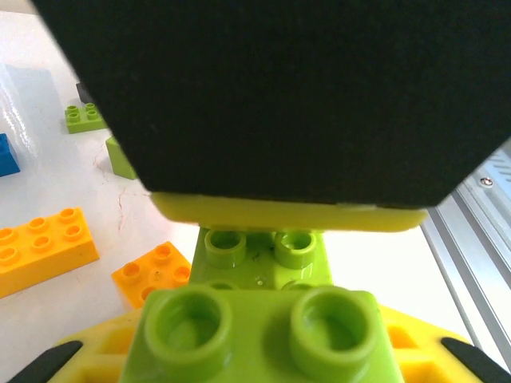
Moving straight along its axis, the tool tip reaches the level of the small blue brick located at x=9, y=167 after 154mm.
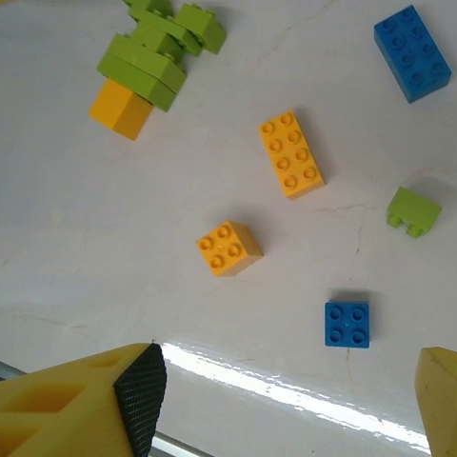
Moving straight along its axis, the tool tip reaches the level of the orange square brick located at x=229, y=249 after 170mm.
